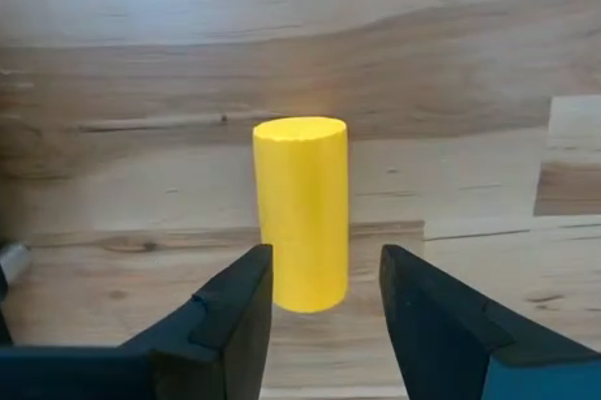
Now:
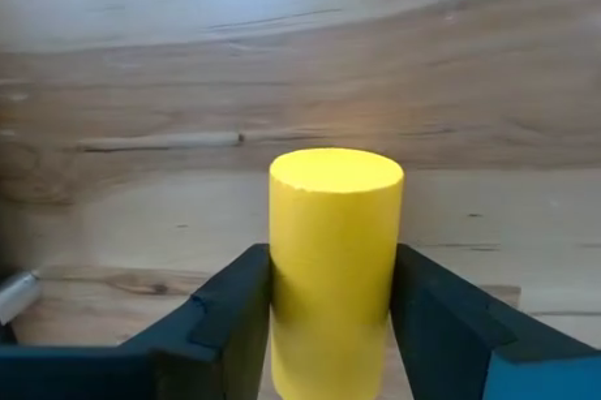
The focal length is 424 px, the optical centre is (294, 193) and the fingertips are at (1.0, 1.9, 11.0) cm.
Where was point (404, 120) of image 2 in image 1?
[346, 105]
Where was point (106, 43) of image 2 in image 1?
[113, 42]
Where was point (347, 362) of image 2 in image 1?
[321, 265]
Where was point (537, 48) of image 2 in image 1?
[431, 58]
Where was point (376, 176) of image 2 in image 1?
[331, 127]
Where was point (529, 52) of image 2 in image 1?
[426, 60]
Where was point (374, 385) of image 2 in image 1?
[343, 281]
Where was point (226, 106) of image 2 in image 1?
[213, 94]
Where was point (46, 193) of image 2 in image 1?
[45, 169]
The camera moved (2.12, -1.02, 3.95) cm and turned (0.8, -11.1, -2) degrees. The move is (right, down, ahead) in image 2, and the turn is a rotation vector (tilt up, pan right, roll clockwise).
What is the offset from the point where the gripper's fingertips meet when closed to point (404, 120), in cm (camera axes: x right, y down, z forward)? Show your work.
In image 1: (346, 105)
Lens distortion: small
Without the rotation = (346, 105) rotated by (-0.8, 11.1, 2) degrees = (435, 111)
Disparity in x = 435 − 404 = 31 px
Pixels from centre = 435 − 294 = 141 px
Depth = (focal length × move right − pixels from centre × move ahead) / disparity = (424 × 2.12 − 141 × 3.95) / 31 = (898.88 − 556.95) / 31 = 341.93 / 31 = 11.0 cm
Right of the camera = (x − centre x) × depth / focal length = (404 − 294) × 11.0 / 424 = 2.9 cm
Down from the camera = (y − centre y) × depth / focal length = (120 − 193) × 11.0 / 424 = -1.9 cm
From the fingertips = (right, down, depth) − fingertips = (2.9, -1.9, 11.0) − (1.0, 1.9, 11.0) = (1.9, -3.8, 0.0) cm
Would the fingertips close on that exact spot? no
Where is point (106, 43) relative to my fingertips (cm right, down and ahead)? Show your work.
In image 1: (113, 42)
Lens distortion: small
Without the rotation = (113, 42) rotated by (-0.8, 11.1, 2) degrees = (209, 53)
Disparity in x = 209 − 106 = 103 px
Pixels from centre = 209 − 294 = -85 px
Depth = (focal length × move right − pixels from centre × move ahead) / disparity = (424 × 2.12 − (-85) × 3.95) / 103 = (898.88 − (-335.75)) / 103 = 1234.63 / 103 = 12.0 cm
Right of the camera = (x − centre x) × depth / focal length = (106 − 294) × 12.0 / 424 = -5.3 cm
Down from the camera = (y − centre y) × depth / focal length = (43 − 193) × 12.0 / 424 = -4.2 cm
From the fingertips = (right, down, depth) − fingertips = (-5.3, -4.2, 12.0) − (1.0, 1.9, 11.0) = (-6.3, -6.1, 1.0) cm
Would the fingertips close on that exact spot? no
